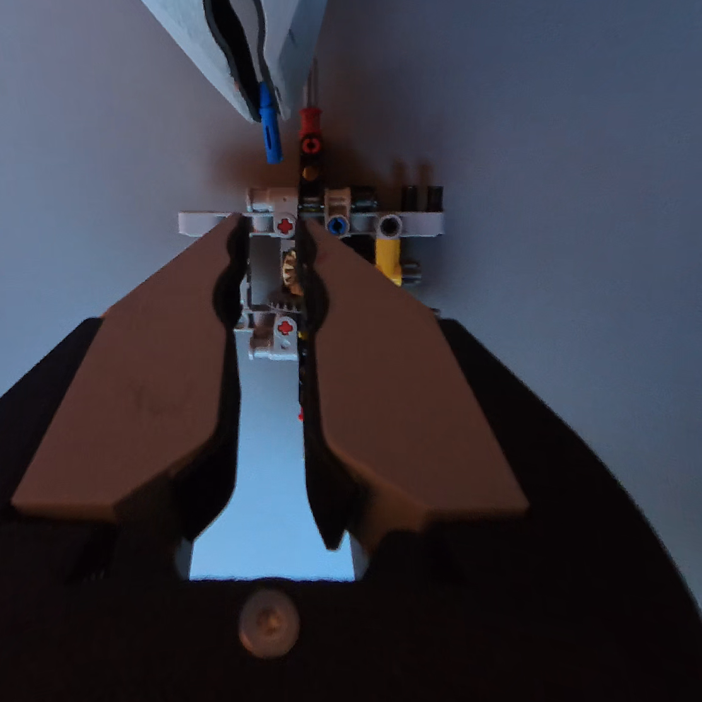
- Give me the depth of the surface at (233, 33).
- about 0.117 m
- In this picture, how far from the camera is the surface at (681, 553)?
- about 0.227 m
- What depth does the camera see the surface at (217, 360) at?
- about 0.084 m
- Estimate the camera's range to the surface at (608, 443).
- about 0.210 m
